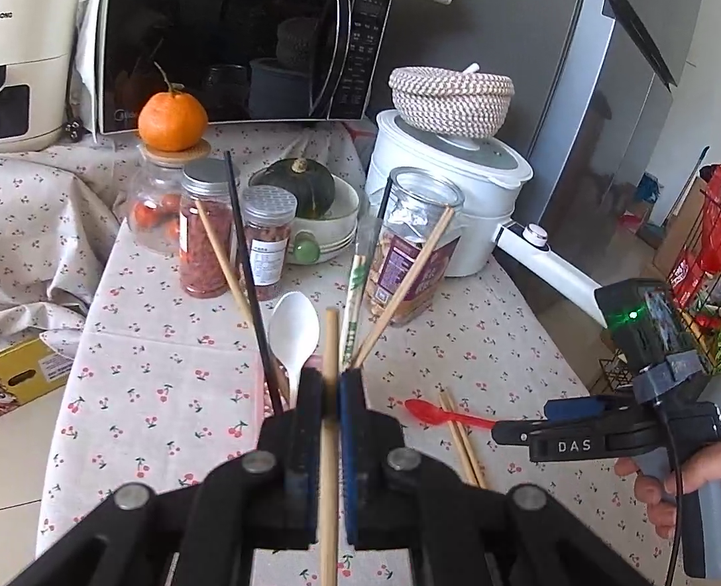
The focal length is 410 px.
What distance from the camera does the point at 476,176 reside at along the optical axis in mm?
460

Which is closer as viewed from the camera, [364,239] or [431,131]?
[364,239]

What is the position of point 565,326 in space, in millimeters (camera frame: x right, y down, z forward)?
(627, 105, 1130)

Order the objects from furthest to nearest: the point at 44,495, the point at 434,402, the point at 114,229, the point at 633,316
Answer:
the point at 114,229, the point at 434,402, the point at 44,495, the point at 633,316

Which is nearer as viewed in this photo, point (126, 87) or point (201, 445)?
point (201, 445)

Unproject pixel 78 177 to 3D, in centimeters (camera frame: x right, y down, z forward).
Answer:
(-38.6, -15.7, 44.8)

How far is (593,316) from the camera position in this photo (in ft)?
1.543

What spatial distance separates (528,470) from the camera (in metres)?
0.362

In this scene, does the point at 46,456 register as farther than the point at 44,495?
Yes

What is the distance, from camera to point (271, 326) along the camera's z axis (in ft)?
0.857

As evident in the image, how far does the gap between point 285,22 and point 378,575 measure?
2.153 feet

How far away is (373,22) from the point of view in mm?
561

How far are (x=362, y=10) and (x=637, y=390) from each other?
629 mm

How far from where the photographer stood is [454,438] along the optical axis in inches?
14.69

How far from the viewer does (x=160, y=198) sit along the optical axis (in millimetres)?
434

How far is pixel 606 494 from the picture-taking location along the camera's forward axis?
34.4 centimetres

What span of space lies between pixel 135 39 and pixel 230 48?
0.451 feet

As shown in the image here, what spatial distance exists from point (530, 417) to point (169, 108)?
530 millimetres

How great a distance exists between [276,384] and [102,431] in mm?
168

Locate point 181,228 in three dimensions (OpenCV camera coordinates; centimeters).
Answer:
(-17.9, -6.5, 37.9)

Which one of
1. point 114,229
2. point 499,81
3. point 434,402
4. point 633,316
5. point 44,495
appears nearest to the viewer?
point 633,316

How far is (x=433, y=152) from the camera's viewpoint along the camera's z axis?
46.0 centimetres

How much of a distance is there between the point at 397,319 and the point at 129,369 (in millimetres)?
297
